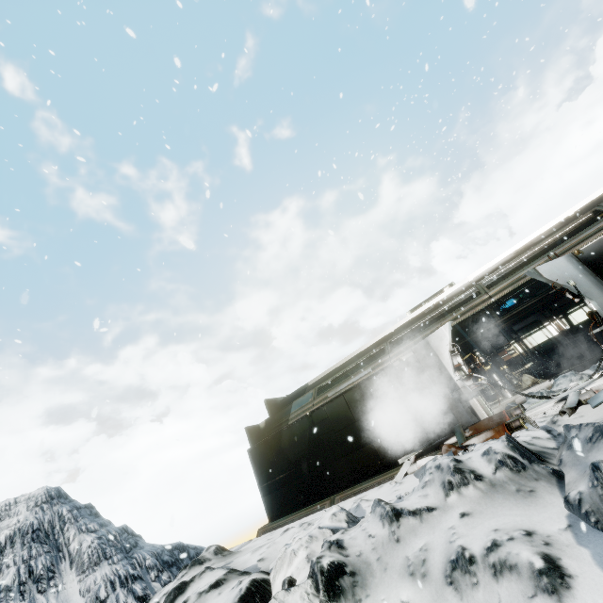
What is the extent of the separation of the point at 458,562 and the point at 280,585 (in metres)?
3.31

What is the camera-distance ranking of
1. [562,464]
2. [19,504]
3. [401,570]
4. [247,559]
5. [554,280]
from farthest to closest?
[19,504] → [247,559] → [554,280] → [562,464] → [401,570]

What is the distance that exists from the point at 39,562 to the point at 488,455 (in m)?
13.0

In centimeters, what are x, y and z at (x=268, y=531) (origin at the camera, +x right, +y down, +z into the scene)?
(-117, 804, 1052)

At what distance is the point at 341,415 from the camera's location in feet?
34.5

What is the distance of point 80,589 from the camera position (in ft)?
28.9

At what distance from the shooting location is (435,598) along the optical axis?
11.8 ft

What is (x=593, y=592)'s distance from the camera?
9.00 feet

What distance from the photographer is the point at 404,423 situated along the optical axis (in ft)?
30.5

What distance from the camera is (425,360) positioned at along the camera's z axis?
9.05m

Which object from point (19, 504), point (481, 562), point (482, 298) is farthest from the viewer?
point (19, 504)

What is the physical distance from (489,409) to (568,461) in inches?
153

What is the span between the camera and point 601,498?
347 centimetres

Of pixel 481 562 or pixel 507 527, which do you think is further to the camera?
pixel 507 527

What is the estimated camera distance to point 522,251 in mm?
10492

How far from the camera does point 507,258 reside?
1082 centimetres

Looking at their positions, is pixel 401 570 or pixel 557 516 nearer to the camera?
pixel 557 516

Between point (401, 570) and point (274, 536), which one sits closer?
point (401, 570)

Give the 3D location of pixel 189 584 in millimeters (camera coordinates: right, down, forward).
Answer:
(-2761, 7003, 7457)

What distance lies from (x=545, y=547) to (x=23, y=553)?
13757 mm

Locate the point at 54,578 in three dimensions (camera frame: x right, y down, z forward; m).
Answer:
(-7.36, 8.25, 8.97)

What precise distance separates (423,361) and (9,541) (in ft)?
46.7

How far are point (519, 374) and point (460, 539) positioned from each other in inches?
534
